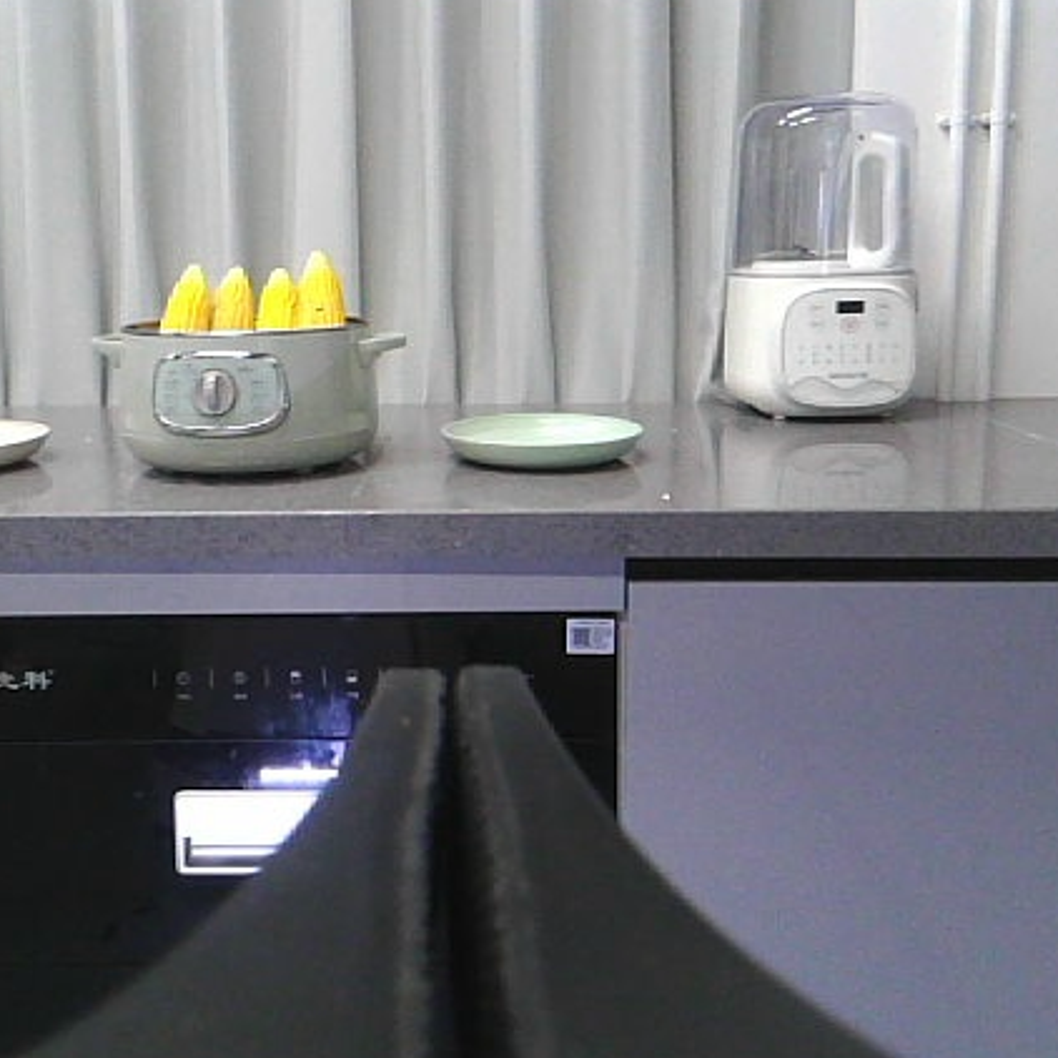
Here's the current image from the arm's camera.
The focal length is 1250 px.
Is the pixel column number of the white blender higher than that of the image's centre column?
yes

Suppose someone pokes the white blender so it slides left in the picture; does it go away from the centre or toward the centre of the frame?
toward the centre

